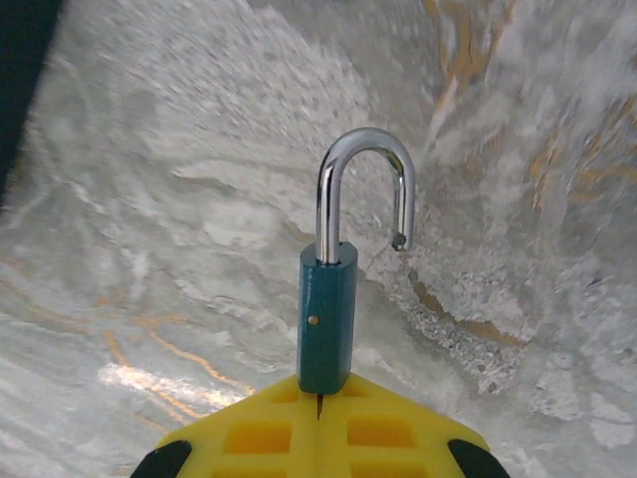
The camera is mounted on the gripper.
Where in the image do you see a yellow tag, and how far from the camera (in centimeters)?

The camera can't see the yellow tag from here.

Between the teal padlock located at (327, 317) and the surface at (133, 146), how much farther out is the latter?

6.0 cm

